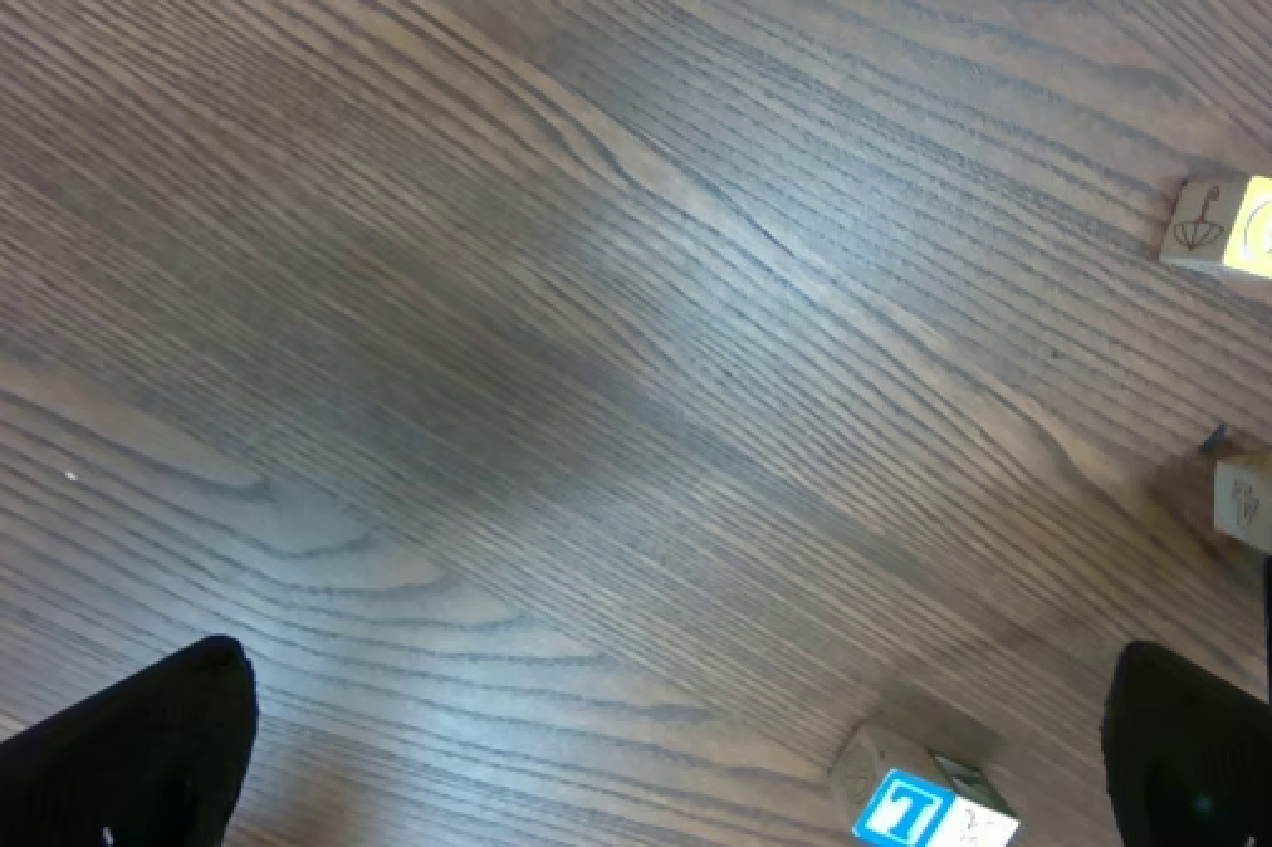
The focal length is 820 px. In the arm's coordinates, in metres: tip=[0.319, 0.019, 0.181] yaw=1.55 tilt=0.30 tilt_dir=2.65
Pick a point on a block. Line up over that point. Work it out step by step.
Block: pixel (1245, 219)
Where the gripper would land: (591, 391)
Gap right in the image ~ 0.214 m
Gap up in the image ~ 0.061 m
Image right, in the arm's axes = (cos(yaw), sin(yaw)) = (cos(1.55), sin(1.55)) = (0.021, 1.000)
Image up, in the arm's axes = (-sin(yaw), cos(yaw)) = (-1.000, 0.021)
Move = gap right * image right + gap up * image up = 0.214 * (0.021, 1.000) + 0.061 * (-1.000, 0.021) = (-0.057, 0.215) m
New position = tip + move = (0.319, 0.019) + (-0.057, 0.215) = (0.262, 0.234) m
Distance to move = sqrt((-0.057)**2 + 0.215**2) = 0.222 m
Lined up before the move (within 0.02 m)? 0.222 >= 0.02, so no
